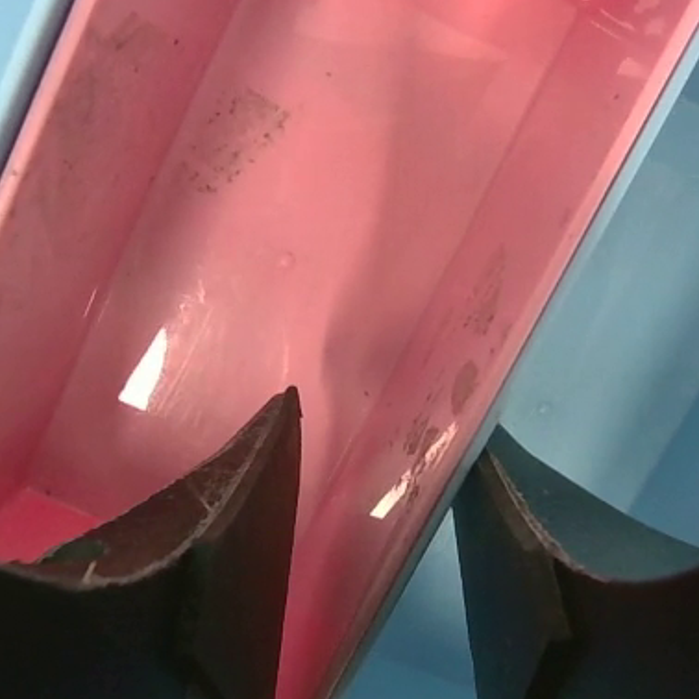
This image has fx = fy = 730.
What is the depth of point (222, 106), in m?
0.163
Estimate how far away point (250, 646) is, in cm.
9.1
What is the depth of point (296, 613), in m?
0.144
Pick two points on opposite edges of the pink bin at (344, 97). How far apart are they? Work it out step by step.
True span ~ 7.9 cm
Edges: (50, 67), (535, 319)
Span in pixels = sqrt((535 - 50)**2 + (319 - 67)**2) = 547 px
